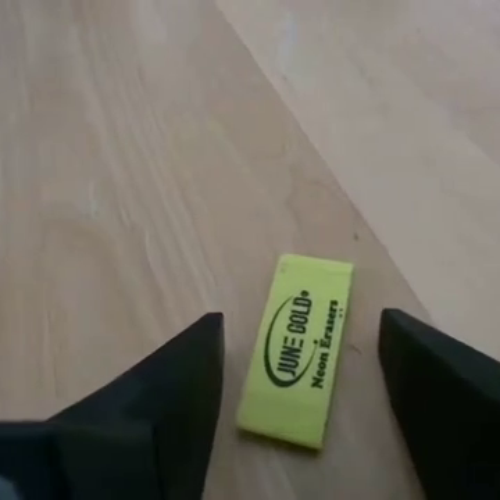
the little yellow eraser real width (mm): 18
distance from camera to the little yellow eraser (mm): 93
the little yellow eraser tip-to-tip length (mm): 41
